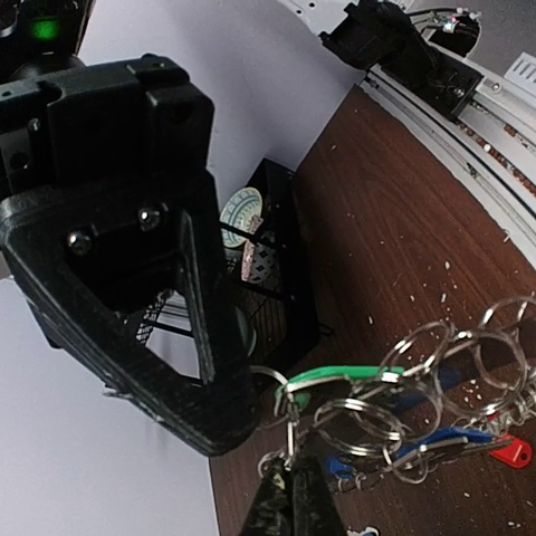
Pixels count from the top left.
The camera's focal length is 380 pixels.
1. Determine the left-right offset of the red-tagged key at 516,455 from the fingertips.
Right: 18 cm
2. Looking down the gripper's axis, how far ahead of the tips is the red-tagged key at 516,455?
10 cm
